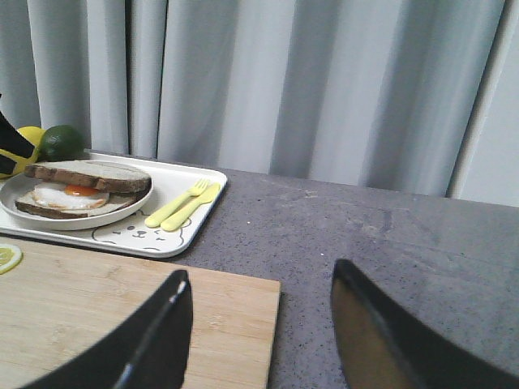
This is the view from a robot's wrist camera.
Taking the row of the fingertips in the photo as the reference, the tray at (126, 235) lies above it.
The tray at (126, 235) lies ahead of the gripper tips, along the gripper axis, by 35.5 cm.
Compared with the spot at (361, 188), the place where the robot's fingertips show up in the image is lower.
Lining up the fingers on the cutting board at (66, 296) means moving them 18.5 cm left and 16.1 cm down.
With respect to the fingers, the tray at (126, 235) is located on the left.
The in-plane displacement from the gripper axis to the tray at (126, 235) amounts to 17.1 cm left and 16.7 cm down.
